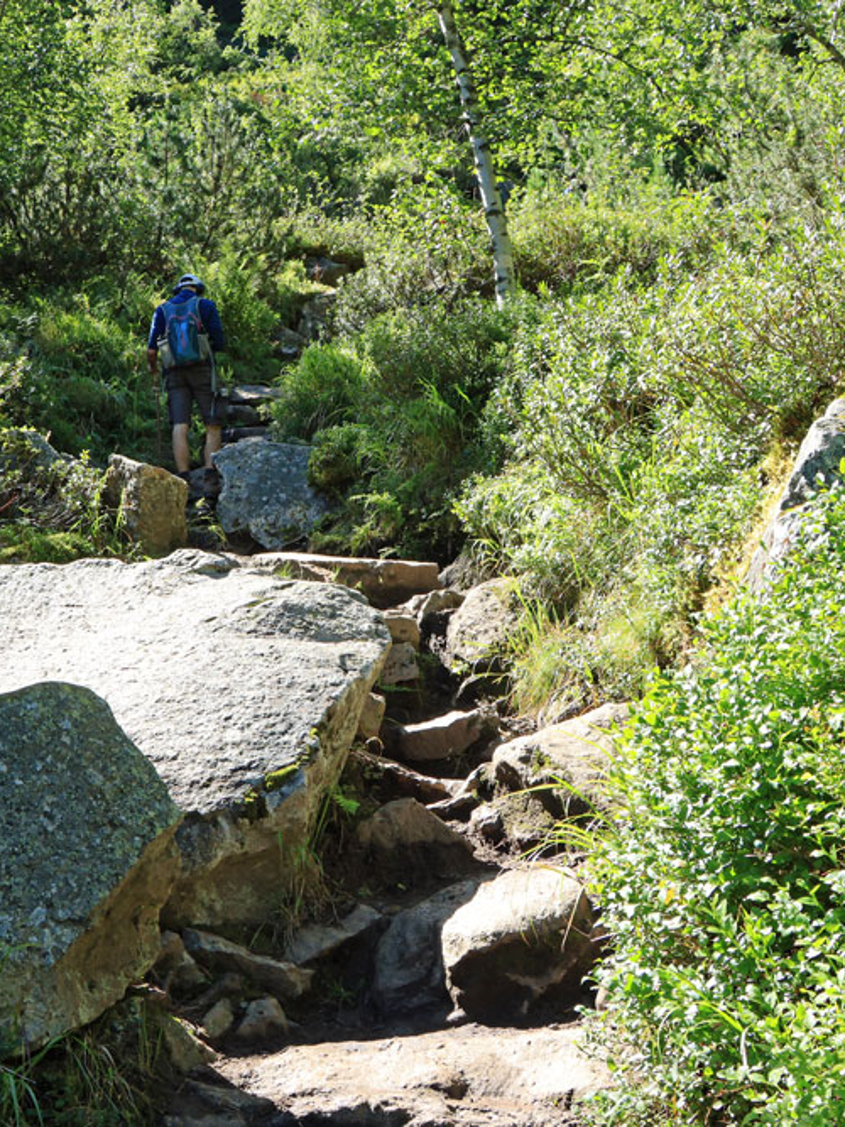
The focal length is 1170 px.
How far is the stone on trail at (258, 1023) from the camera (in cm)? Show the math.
Edges: (234, 1028), (291, 1028)
Real size ~ 21.0 cm
Apparent size = 291 - 234 = 57 px
Depth = focal length * real size / apparent size = 1170 * 21.0 / 57 = 431.1 cm
